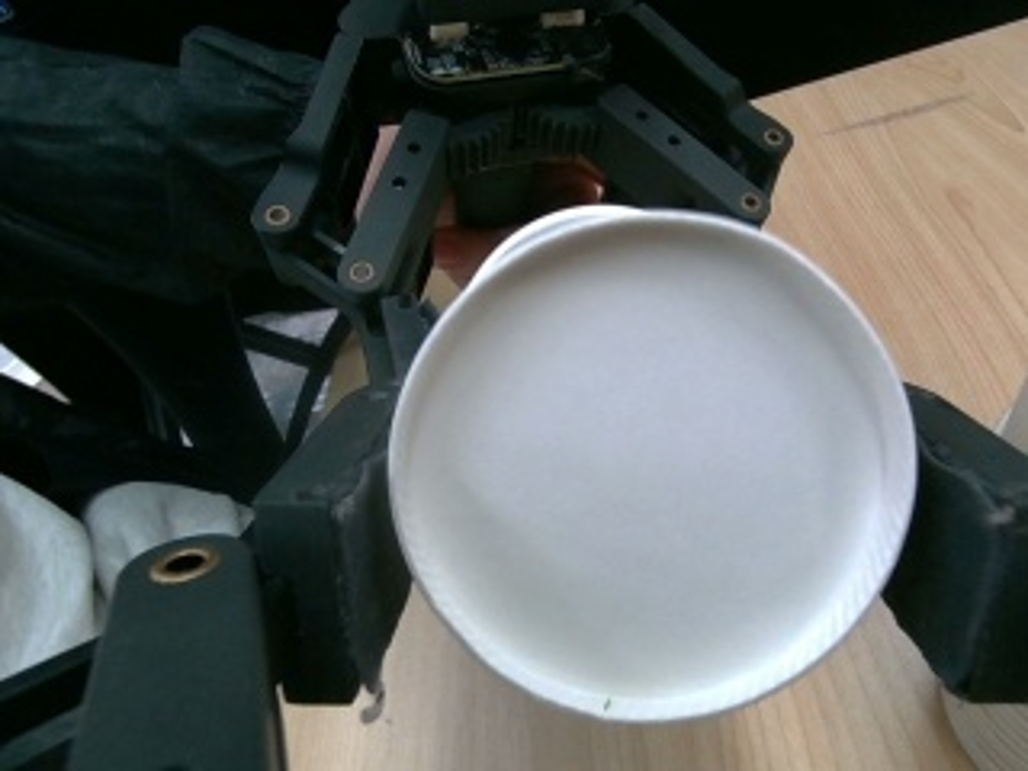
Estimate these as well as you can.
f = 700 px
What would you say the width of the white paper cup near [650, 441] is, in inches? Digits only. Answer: 2.0
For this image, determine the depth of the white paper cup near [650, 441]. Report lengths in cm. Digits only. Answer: 7.1
